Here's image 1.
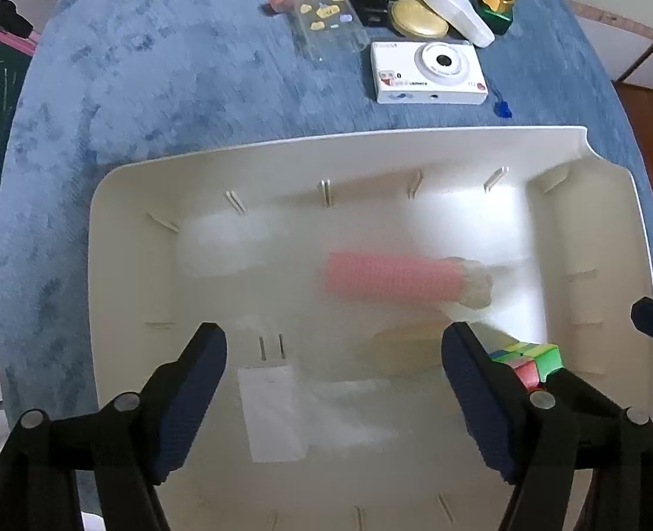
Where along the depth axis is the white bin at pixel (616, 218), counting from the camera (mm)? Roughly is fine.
169mm
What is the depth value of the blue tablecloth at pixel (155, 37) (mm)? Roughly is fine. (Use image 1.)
270mm
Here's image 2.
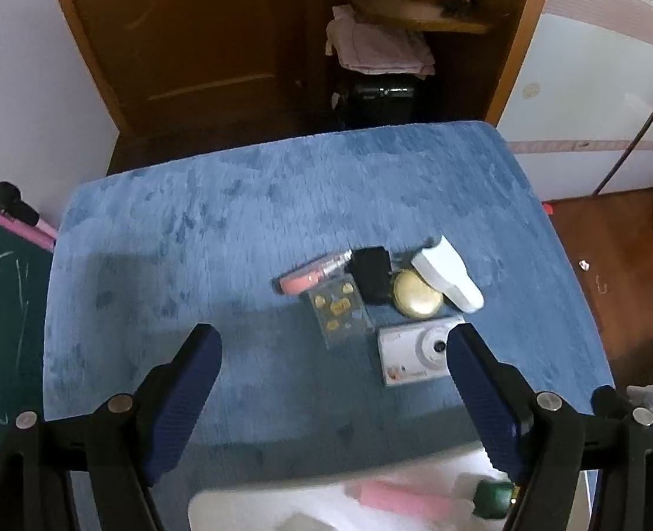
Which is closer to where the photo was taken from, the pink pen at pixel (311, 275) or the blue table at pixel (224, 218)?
the pink pen
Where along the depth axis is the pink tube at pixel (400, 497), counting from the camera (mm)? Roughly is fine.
265mm
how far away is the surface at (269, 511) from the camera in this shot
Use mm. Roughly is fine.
274mm
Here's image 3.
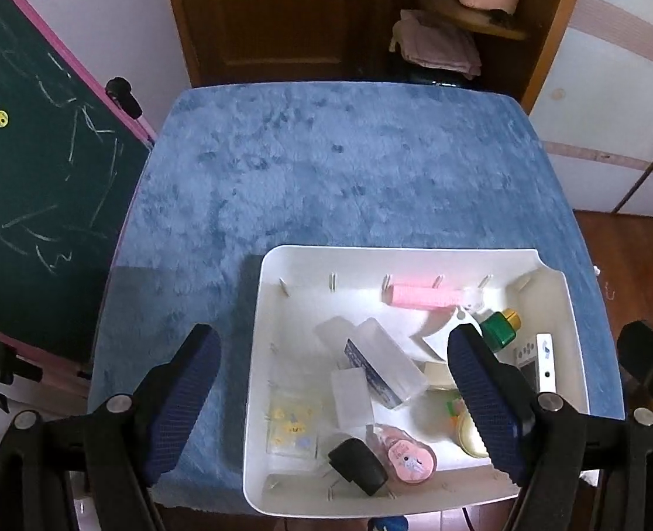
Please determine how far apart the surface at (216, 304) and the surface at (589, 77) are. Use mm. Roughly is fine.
1077mm
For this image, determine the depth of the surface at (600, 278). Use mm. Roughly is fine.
1118mm
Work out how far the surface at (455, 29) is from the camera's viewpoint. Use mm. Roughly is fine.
1016mm
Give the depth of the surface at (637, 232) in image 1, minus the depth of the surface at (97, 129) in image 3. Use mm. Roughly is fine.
-385mm
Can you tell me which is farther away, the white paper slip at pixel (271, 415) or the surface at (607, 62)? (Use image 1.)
the surface at (607, 62)
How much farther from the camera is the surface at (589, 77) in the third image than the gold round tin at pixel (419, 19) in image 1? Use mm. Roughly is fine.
462mm
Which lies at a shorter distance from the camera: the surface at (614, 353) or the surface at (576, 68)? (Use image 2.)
the surface at (576, 68)
